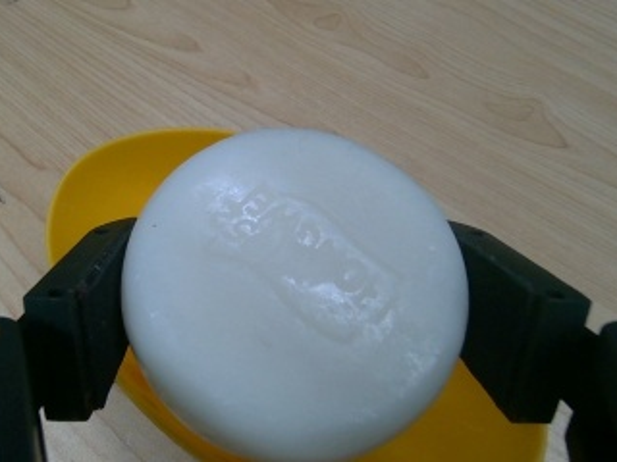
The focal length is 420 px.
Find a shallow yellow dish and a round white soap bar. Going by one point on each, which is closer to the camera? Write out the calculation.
Shallow yellow dish: pixel (105, 170), depth ≈ 10.3 cm
Round white soap bar: pixel (295, 282), depth ≈ 7.0 cm
Compare the depths: 7.0 < 10.3
Closer: round white soap bar
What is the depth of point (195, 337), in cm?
6.8
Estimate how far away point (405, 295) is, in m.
0.070
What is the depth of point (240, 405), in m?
0.065
